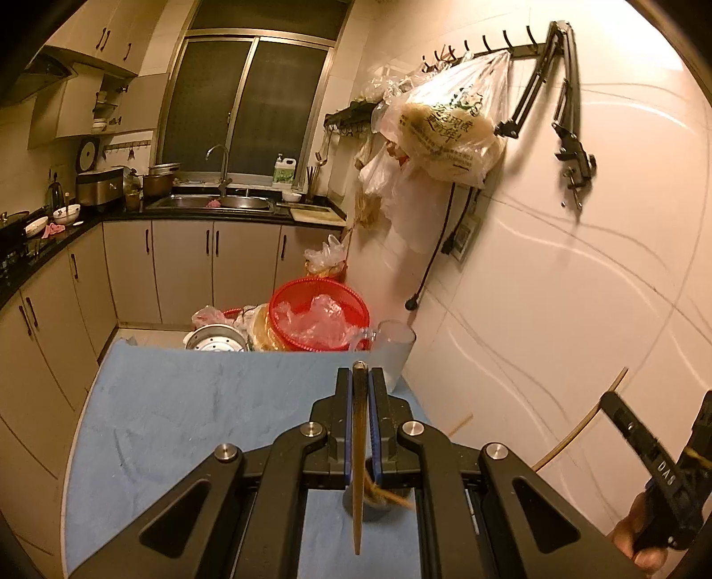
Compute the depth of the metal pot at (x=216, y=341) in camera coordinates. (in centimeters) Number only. 84.9
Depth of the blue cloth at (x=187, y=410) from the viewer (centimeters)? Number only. 39.9
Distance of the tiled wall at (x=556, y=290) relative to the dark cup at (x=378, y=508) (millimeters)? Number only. 438
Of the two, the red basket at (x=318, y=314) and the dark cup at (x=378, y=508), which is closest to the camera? dark cup
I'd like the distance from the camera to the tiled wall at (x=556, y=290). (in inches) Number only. 14.9
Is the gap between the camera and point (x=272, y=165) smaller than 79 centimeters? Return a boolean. False
